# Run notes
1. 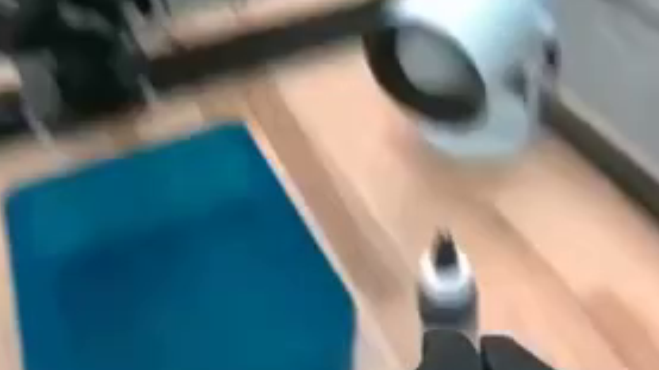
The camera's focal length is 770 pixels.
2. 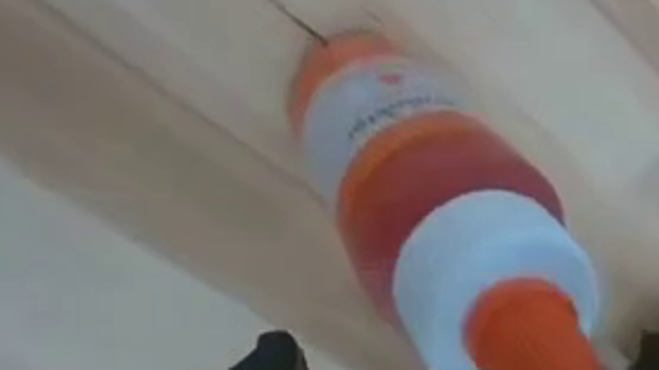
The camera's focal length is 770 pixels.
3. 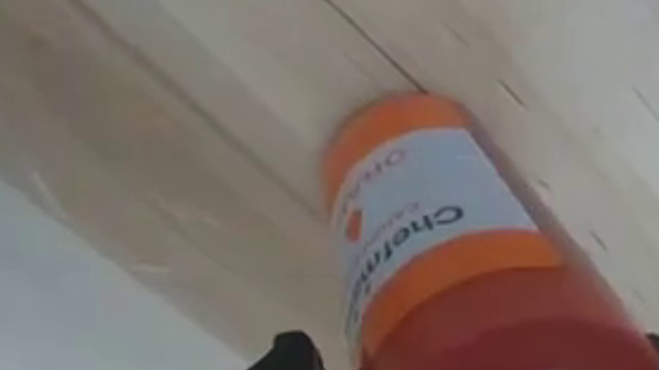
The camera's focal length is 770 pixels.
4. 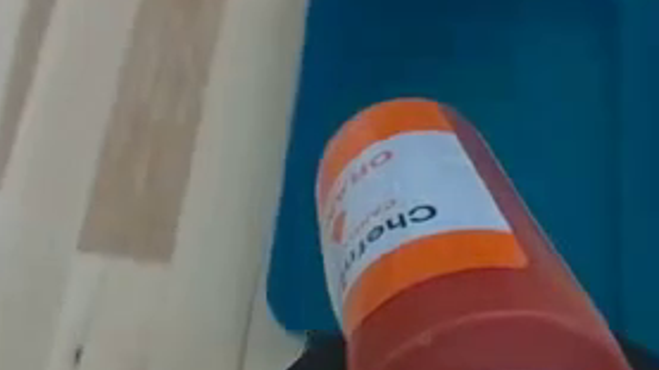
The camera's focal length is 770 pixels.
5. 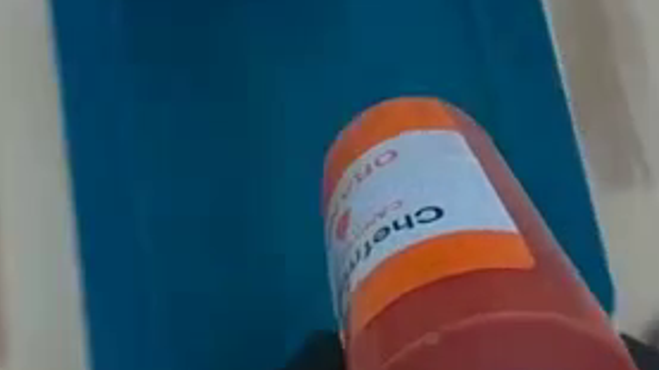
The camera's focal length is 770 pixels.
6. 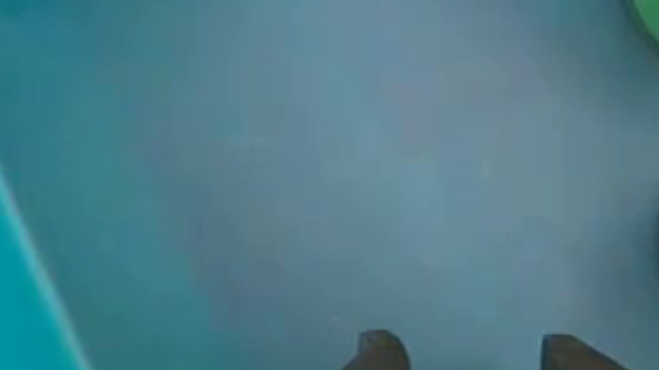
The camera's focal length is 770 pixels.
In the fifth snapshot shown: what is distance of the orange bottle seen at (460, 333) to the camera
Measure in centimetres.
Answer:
8.2
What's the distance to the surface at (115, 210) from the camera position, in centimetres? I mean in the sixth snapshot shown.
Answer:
15.0
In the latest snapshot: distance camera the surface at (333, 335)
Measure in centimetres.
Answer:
14.1
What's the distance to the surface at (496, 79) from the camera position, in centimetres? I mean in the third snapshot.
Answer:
14.6
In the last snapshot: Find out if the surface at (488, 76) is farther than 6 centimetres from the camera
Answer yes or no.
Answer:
yes
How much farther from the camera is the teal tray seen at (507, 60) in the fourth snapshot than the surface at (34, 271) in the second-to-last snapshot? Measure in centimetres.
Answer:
8.6
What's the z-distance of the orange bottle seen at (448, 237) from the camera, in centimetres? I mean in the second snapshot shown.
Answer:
10.6
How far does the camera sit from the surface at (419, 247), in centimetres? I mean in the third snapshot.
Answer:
8.9
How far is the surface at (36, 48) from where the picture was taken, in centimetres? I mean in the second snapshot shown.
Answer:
17.1
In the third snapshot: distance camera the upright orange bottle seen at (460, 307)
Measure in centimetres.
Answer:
7.7
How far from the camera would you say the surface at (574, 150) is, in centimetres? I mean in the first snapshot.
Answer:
64.6
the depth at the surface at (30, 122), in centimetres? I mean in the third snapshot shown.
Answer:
14.3
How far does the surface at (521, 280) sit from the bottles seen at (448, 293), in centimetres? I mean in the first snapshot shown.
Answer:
14.0
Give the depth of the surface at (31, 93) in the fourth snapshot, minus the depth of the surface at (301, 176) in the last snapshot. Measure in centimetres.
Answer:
27.3
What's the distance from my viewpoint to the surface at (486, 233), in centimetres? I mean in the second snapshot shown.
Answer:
10.4
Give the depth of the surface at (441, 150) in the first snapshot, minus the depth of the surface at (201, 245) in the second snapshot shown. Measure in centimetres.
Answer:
47.4
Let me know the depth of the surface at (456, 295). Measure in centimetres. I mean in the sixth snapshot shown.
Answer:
14.0
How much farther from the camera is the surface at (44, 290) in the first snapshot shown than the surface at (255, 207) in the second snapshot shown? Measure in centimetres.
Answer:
37.0
